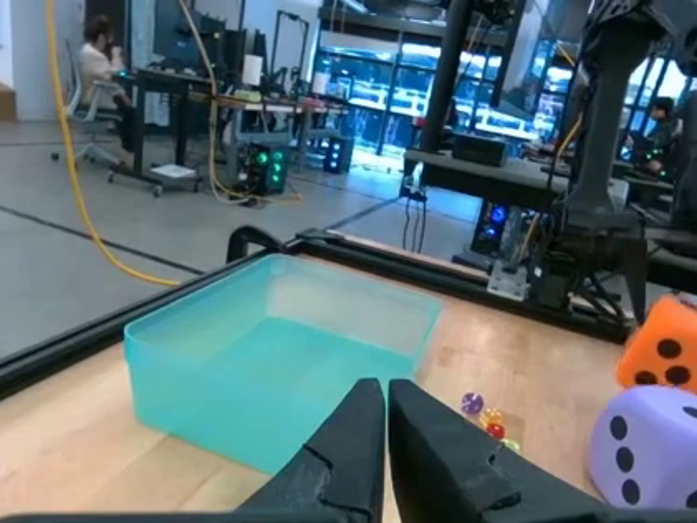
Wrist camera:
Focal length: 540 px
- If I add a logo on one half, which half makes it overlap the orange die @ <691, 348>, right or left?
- Right.
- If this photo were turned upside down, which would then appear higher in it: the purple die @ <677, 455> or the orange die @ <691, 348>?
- The purple die.
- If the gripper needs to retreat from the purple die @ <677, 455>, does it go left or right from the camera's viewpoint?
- Left.
